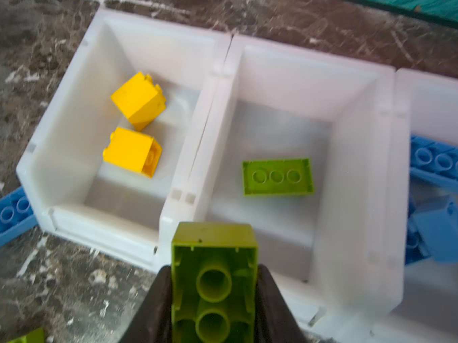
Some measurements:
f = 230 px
1. Rotate this picture by 180°. Which side is the blue brick near [5, 218] on relative to the yellow lego near [140, 101], left or right?
Right
2. To drag a selection box from the center of the yellow lego near [140, 101] to the center of the blue brick near [5, 218] in top-origin pixel coordinates, would the y displacement be negative or positive?
Positive
3. To keep a tool well away from the yellow lego near [140, 101], on which side of the blue brick near [5, 218] should it wait, left or right in the image?
Left
